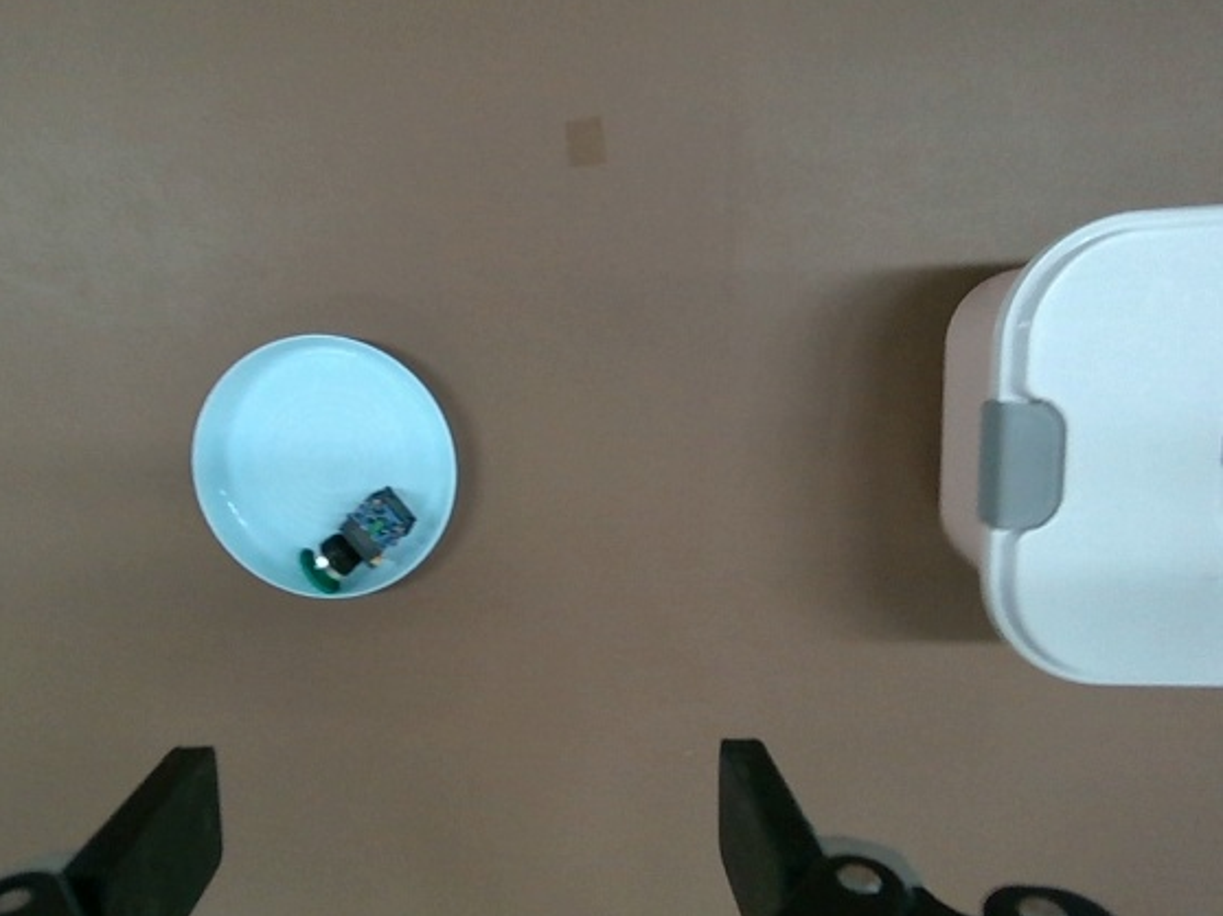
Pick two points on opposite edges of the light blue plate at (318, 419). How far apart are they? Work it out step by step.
True size ≈ 18.3 cm
Edge pixels: (193, 466), (454, 466)
Apparent size = 454 - 193 = 261 px
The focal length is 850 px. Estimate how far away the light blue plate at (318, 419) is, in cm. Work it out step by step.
Distance from the camera = focal length × true size / apparent size = 850 × 18.3 / 261 = 59.6 cm
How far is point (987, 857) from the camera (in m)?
0.617
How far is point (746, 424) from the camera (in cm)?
57.8
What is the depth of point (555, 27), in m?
0.545
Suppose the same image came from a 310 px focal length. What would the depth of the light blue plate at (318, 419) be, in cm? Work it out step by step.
Distance from the camera = focal length × true size / apparent size = 310 × 18.3 / 261 = 21.7 cm
